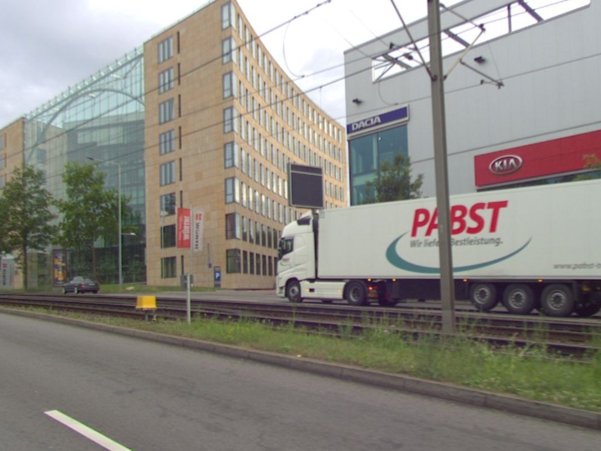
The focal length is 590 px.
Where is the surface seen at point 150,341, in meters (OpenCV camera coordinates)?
(-2.76, 2.09, 11.07)

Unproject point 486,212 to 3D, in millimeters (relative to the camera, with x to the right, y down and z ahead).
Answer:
(6201, -399, 19557)

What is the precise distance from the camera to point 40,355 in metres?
9.94

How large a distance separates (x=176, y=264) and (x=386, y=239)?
40.0 m

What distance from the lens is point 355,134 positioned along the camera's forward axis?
4769cm

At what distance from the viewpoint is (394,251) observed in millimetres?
22304

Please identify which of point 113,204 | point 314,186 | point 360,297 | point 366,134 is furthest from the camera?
point 113,204

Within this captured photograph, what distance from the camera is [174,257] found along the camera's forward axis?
6576cm

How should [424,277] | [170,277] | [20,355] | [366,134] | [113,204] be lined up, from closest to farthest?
[20,355], [424,277], [366,134], [113,204], [170,277]

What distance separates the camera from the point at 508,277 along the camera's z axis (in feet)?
61.6

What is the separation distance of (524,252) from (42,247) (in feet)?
200

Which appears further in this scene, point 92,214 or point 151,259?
point 151,259

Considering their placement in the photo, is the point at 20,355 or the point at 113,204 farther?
the point at 113,204

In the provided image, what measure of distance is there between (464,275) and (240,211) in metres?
41.9

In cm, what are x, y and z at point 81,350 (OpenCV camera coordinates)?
(-376, 209, 1036)

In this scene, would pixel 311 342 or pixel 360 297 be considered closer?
pixel 311 342

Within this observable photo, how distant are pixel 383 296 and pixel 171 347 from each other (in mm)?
13439

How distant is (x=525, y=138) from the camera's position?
121ft

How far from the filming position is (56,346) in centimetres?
1101

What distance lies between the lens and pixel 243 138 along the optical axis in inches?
2495

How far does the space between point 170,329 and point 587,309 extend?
12.2 m

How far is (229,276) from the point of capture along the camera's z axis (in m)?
58.3

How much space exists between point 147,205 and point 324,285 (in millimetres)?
49489
